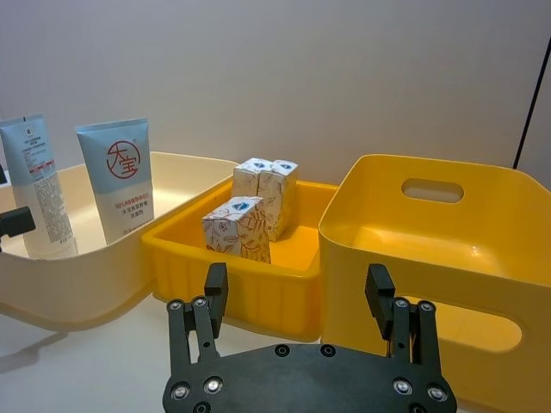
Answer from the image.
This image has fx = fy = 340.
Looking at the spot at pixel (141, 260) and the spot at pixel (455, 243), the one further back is the spot at pixel (455, 243).
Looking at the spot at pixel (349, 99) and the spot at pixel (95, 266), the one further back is the spot at pixel (349, 99).
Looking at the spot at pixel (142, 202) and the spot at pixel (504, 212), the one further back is the spot at pixel (504, 212).
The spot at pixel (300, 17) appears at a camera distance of 18 inches.
